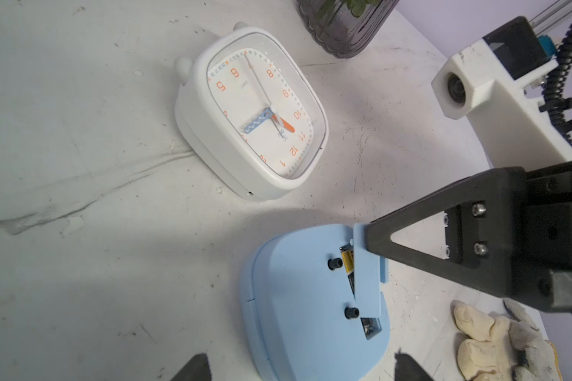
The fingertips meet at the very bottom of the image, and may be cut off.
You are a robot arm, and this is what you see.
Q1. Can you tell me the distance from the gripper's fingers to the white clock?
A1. About 14.0 centimeters.

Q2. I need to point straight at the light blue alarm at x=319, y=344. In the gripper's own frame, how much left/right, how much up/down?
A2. Right by 0.8 centimeters; down by 2.9 centimeters.

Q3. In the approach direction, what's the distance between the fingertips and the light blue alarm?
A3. About 3.5 centimeters.

